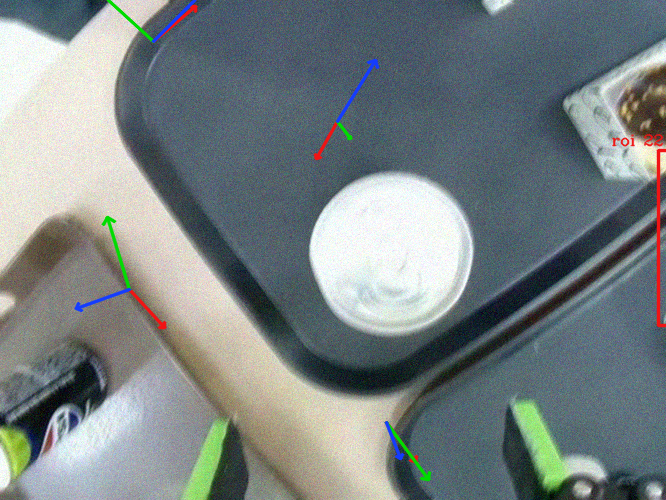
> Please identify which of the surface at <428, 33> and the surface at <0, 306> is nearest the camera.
the surface at <428, 33>
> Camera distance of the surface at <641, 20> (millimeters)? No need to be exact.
around 224 millimetres
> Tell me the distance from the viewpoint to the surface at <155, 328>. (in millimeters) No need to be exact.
around 290 millimetres
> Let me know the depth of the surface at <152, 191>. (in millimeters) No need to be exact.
around 276 millimetres
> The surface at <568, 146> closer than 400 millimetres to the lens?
yes
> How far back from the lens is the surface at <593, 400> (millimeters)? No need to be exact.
around 267 millimetres
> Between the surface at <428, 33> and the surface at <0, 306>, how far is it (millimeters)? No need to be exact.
around 347 millimetres
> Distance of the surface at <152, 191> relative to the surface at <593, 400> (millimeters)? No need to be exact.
around 306 millimetres
